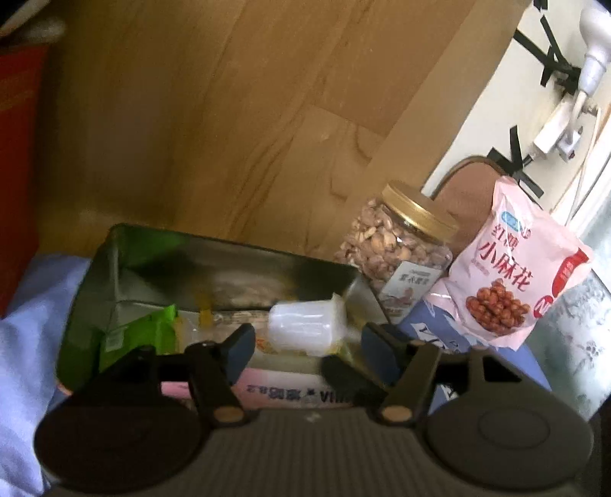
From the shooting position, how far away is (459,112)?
260mm

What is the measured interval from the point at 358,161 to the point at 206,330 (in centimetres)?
21.7

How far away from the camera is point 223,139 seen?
0.741 feet

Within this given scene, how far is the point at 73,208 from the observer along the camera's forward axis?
0.670ft

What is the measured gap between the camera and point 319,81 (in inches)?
8.19

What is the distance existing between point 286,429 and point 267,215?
26.5 cm

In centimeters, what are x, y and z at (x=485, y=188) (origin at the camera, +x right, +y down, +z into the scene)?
(23.6, -10.2, 33.0)

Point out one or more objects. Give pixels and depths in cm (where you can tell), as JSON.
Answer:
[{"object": "pink snack bag", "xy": [512, 275], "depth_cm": 33.4}, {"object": "white jelly cup", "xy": [301, 325]}, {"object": "gold-lidded nut jar", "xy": [401, 252], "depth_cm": 25.7}, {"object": "blue cloth", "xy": [30, 325]}, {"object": "green pack", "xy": [141, 333]}, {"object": "open tin box", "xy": [228, 245], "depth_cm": 19.7}]

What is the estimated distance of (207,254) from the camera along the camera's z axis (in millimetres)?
195

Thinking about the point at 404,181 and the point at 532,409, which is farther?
the point at 404,181

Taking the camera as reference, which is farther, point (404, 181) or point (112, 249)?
point (404, 181)

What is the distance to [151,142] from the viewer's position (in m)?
0.203

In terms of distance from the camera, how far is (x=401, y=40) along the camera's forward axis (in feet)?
0.616

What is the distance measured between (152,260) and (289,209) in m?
0.161

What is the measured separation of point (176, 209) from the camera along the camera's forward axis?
25.9 centimetres

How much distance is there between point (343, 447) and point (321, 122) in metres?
0.252

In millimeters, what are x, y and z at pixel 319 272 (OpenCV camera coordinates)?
(6, 8, 236)
